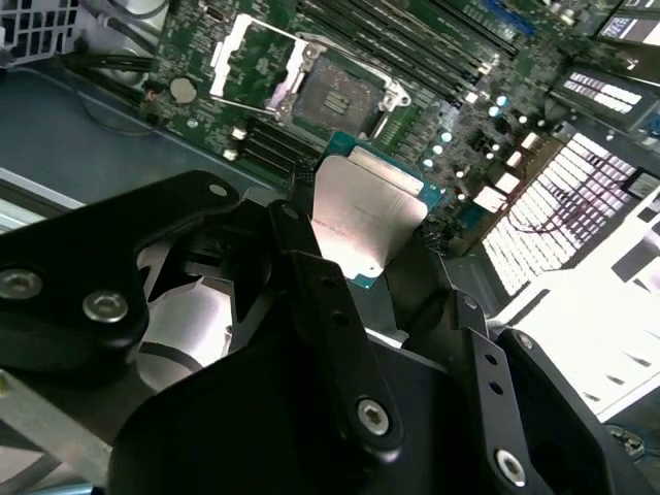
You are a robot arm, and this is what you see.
### How far is the spot at pixel (182, 58) from me, looking through this camera? No need to be exact. Don't use digits.
thirty-two centimetres

### Could you estimate how far the spot at pixel (426, 171) is from the camera? No need to be exact. Don't use digits.
thirty-six centimetres

### Please identify which of the spot at pixel (157, 157) and the spot at pixel (344, 255) is nearest the camera.
the spot at pixel (344, 255)

### Estimate the distance between the camera and the spot at pixel (526, 460). No need to be exact. Don't use digits.
seven centimetres

### What's the z-distance of the spot at pixel (468, 391) from the camera? No need to be exact. Don't use digits.
eight centimetres

